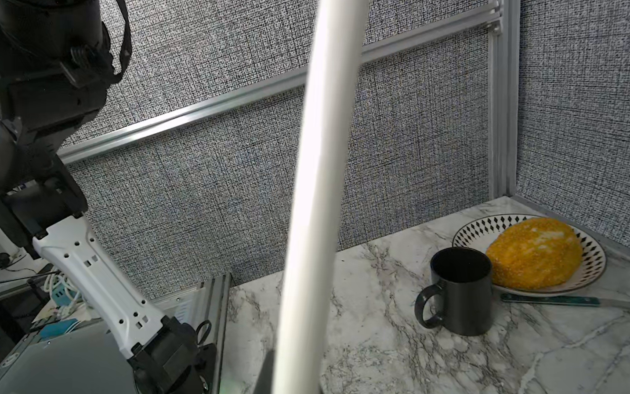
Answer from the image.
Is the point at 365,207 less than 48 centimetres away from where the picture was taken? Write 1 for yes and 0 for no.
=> 0
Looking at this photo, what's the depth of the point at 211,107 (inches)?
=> 23.5 inches
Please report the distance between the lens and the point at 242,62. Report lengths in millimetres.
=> 599 millimetres
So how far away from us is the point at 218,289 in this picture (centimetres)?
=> 70.3 centimetres
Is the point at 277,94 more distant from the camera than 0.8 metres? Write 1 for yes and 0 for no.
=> 0
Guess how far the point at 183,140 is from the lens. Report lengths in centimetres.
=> 62.5 centimetres
